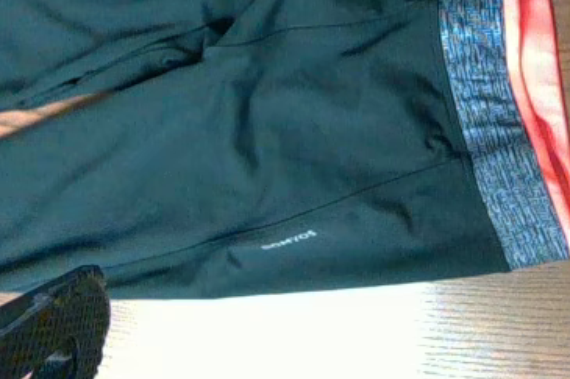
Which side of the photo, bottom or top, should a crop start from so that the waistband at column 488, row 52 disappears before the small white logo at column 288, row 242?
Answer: top
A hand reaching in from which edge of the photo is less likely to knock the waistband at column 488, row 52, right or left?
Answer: left
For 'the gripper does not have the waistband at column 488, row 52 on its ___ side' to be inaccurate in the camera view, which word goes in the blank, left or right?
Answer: right
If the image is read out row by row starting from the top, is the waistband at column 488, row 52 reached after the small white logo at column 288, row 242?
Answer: no
